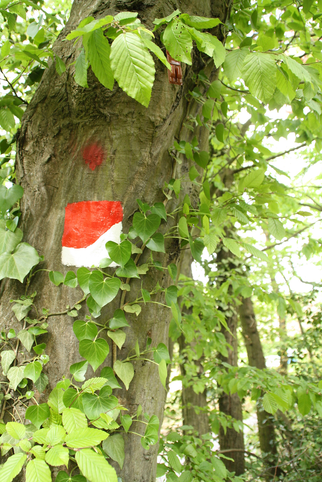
### What's the overall length of the green leaf at <133, 66>? No need to be exact.
Along its longest axis, the green leaf at <133, 66> measures 0.09m.

### In this image, is the red and white trail marker narrower than 0.055m?
Nope

### Check whether the width of the green leaf at <133, 66> is under 0.08m.
Yep

### Which is closer to where the photo was taken from, the red and white trail marker or the green leaf at <133, 66>?
Out of the red and white trail marker and the green leaf at <133, 66>, closest to the camera is the green leaf.

